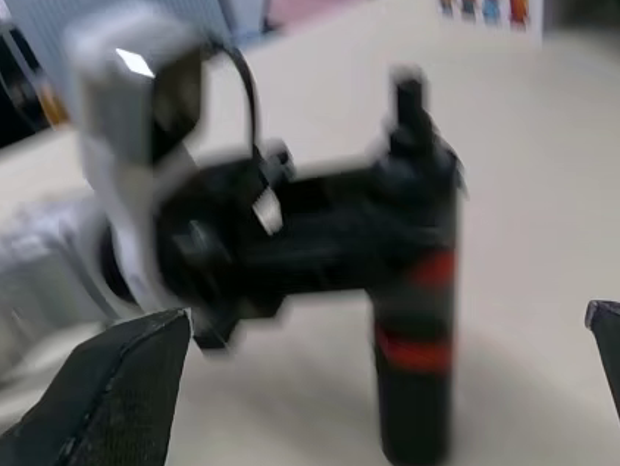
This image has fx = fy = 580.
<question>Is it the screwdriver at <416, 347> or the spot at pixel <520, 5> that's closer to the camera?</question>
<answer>The screwdriver at <416, 347>.</answer>
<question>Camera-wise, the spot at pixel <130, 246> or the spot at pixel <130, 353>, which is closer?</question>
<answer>The spot at pixel <130, 353>.</answer>
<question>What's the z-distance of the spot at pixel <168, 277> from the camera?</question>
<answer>Approx. 20.6 cm.</answer>
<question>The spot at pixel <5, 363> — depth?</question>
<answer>Approx. 25.2 cm.</answer>
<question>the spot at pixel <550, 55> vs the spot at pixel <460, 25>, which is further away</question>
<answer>The spot at pixel <460, 25>.</answer>
